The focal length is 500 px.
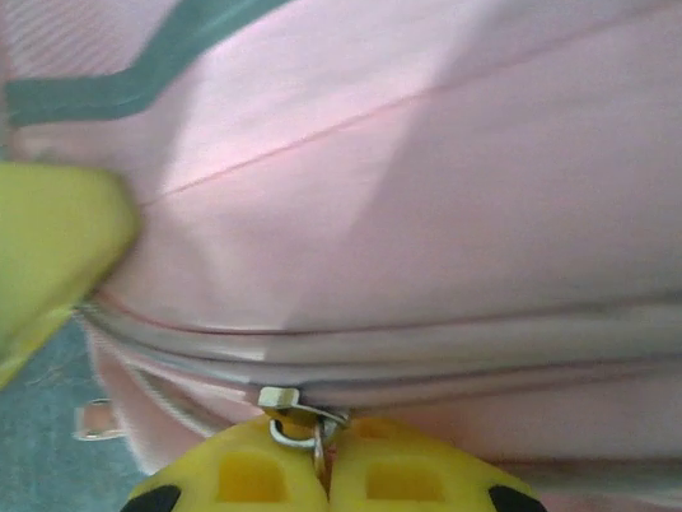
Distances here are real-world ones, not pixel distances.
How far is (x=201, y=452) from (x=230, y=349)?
0.082ft

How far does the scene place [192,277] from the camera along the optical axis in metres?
0.100

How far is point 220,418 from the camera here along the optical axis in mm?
104

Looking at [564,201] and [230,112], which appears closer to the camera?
[564,201]

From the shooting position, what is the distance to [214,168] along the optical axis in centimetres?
9.8

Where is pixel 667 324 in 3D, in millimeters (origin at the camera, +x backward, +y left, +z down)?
(-67, -44, 9)

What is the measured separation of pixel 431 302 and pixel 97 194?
7.0 centimetres

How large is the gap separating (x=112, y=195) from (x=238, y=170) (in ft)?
0.094

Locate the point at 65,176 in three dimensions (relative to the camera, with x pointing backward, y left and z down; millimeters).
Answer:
(-95, 54, -15)

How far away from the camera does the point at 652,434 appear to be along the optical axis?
6.8 cm

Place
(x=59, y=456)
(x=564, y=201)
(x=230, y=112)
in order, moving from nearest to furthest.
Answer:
(x=564, y=201) → (x=230, y=112) → (x=59, y=456)

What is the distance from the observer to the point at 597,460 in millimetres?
71

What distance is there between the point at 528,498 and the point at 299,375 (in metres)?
0.041

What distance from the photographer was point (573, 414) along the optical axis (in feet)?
0.239

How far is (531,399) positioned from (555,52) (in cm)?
5.3

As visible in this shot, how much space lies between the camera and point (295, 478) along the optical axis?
0.068 metres

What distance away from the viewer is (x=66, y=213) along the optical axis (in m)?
0.093

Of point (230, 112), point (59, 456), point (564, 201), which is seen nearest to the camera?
point (564, 201)

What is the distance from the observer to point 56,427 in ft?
0.855

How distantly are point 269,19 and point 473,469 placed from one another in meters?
0.085

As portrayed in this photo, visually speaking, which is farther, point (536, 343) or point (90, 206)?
point (90, 206)

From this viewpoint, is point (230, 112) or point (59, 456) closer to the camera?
point (230, 112)

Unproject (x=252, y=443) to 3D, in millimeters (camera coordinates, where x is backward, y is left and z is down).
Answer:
(-75, 13, 28)
